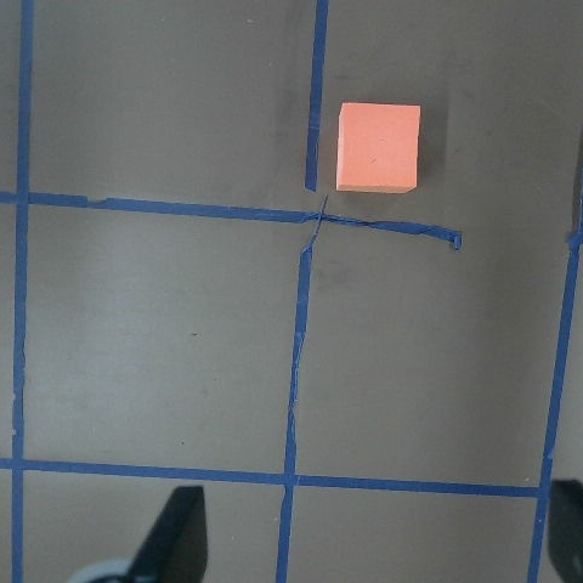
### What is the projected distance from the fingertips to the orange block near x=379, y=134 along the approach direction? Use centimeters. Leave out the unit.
28.0

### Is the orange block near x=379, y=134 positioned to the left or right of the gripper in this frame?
right

